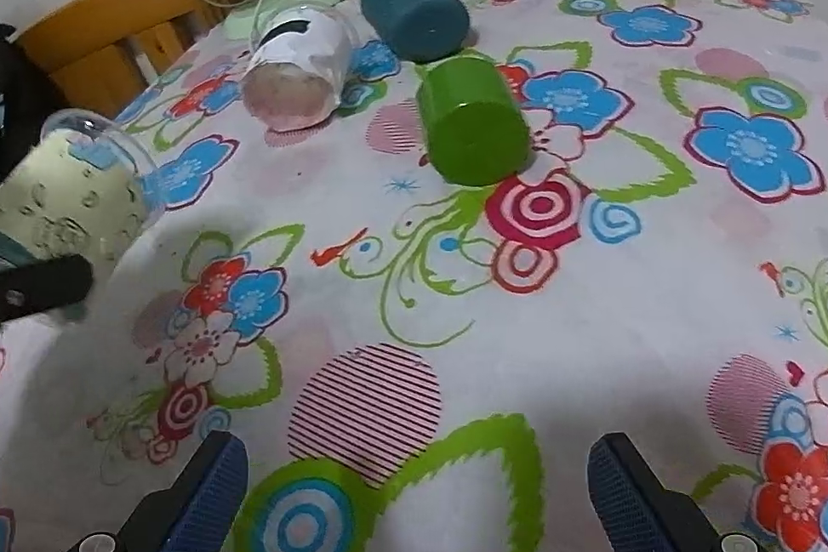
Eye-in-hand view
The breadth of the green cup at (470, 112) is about 4.5 cm.
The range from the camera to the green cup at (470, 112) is 22.1 cm.
